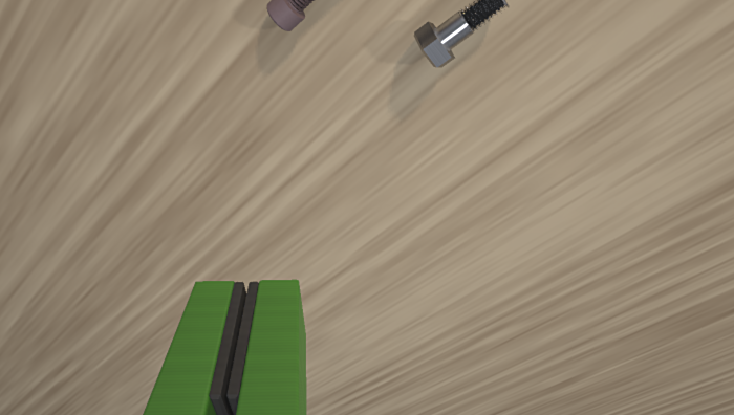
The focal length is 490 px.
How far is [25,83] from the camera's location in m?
0.20

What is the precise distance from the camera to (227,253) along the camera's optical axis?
26.7 cm

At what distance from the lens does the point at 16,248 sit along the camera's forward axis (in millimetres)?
267

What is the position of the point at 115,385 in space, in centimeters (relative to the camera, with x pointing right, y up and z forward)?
(-18.0, -12.8, 35.4)

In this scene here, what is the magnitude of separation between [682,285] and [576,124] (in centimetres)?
13.3

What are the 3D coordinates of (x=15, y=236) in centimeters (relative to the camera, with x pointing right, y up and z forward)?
(-18.8, -1.5, 26.0)

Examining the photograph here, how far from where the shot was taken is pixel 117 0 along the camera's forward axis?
0.18m

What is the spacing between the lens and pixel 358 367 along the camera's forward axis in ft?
1.10

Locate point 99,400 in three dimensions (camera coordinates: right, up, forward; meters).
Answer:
(-0.200, -0.144, 0.368)

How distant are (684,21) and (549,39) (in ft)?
0.16

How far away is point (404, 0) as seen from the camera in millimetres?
182

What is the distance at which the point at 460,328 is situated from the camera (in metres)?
0.31

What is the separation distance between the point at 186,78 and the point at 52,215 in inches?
4.53

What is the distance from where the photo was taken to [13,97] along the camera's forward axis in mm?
208

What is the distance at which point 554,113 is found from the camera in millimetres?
212

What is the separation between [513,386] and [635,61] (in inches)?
9.27
